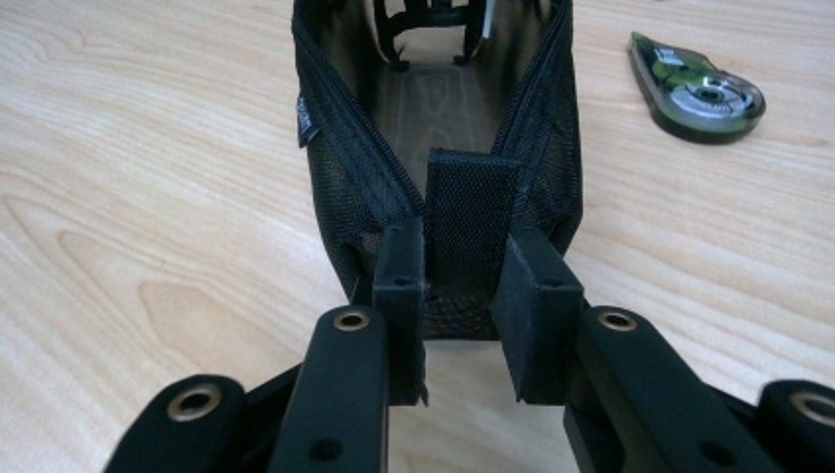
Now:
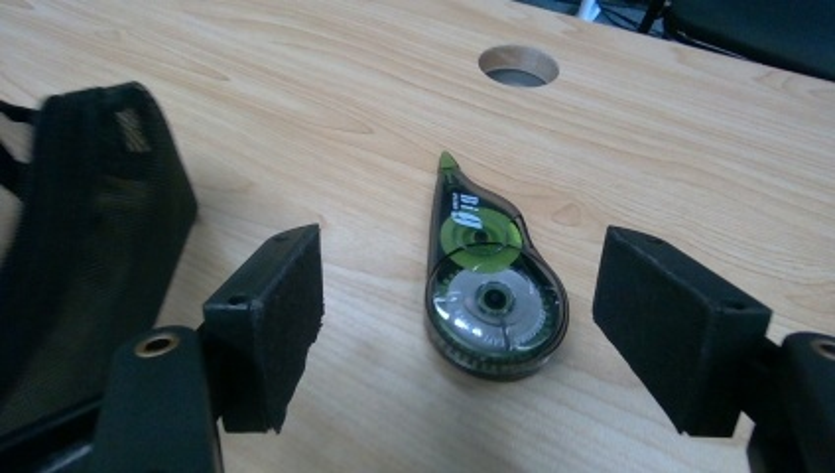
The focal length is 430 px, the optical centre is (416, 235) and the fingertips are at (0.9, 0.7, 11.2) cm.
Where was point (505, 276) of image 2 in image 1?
[711, 83]
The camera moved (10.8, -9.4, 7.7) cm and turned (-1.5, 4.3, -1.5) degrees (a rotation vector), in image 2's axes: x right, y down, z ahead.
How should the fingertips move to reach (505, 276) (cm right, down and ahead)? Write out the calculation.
Match in image 1: (711, 83)
Lens distortion: small
Without the rotation = (711, 83) rotated by (1.5, -4.3, 1.5) degrees = (672, 85)
Disparity in y = 85 - 276 = -191 px
Pixels from centre = 85 - 235 = -150 px
Depth = (focal length · move down - pixels from centre · move ahead) / disparity = (430 · (-9.4) - (-150) · 7.7) / (-191) = (-4042 - (-1155)) / (-191) = -2887 / (-191) = 15.1 cm
Right of the camera = (x - centre x) · depth / focal length = (505 - 416) · 15.1 / 430 = 3.1 cm
Down from the camera = (y - centre y) · depth / focal length = (276 - 235) · 15.1 / 430 = 1.4 cm
From the fingertips = (right, down, depth) - fingertips = (3.1, 1.4, 15.1) - (0.9, 0.7, 11.2) = (2.2, 0.7, 3.9) cm
Would closing now pinch that exact spot? no
